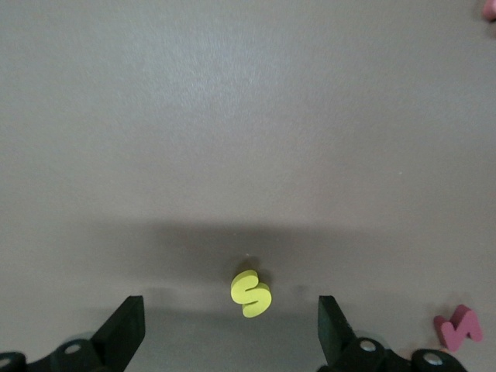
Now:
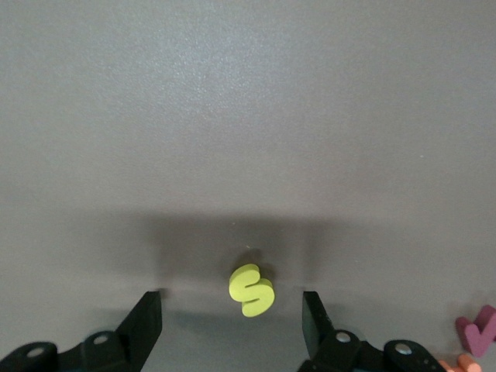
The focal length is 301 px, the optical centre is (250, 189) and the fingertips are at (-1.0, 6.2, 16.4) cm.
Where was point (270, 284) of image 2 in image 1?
[268, 287]
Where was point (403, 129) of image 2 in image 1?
[383, 150]
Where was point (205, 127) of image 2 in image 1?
[209, 149]
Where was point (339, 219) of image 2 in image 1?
[328, 229]
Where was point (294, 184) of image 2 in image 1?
[289, 198]
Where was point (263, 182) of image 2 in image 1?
[261, 197]
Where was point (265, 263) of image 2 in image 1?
[263, 269]
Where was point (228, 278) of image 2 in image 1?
[230, 282]
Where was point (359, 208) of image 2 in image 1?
[346, 219]
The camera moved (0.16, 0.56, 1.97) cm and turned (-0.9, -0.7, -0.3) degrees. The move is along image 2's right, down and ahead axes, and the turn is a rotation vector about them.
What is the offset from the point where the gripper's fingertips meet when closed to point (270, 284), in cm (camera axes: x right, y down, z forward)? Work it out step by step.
In image 1: (268, 287)
Lens distortion: small
Corrected for the turn = (268, 287) rotated by (0.9, 0.7, 0.3) degrees = (271, 282)
Shift in y = 282 - 284 = -2 px, too small to triangulate
Estimated depth: about 15.8 cm
Right of the camera = (x - centre x) * depth / focal length = (270 - 250) * 15.8 / 301 = 1.0 cm
Down from the camera = (y - centre y) * depth / focal length = (284 - 189) * 15.8 / 301 = 5.0 cm
Offset = (right, down, depth) - fingertips = (1.0, 5.0, 15.8) - (-1.0, 6.2, 16.4) = (2.0, -1.2, -0.6) cm
Would the fingertips close on that exact spot? maybe
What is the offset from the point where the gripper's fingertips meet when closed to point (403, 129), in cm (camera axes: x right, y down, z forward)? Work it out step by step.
In image 1: (383, 150)
Lens distortion: small
Corrected for the turn = (383, 150) rotated by (0.9, 0.7, 0.3) degrees = (388, 146)
Shift in y = 146 - 129 = 17 px
Pixels from centre = 146 - 189 = -43 px
Depth = (focal length * move down - pixels from centre * move ahead) / shift = (301 * 0.56 - (-43) * 1.97) / 17 = (168.56 - (-84.71)) / 17 = 253.27 / 17 = 14.9 cm
Right of the camera = (x - centre x) * depth / focal length = (403 - 250) * 14.9 / 301 = 7.6 cm
Down from the camera = (y - centre y) * depth / focal length = (129 - 189) * 14.9 / 301 = -3.0 cm
Offset = (right, down, depth) - fingertips = (7.6, -3.0, 14.9) - (-1.0, 6.2, 16.4) = (8.6, -9.2, -1.5) cm
Would the fingertips close on that exact spot? no
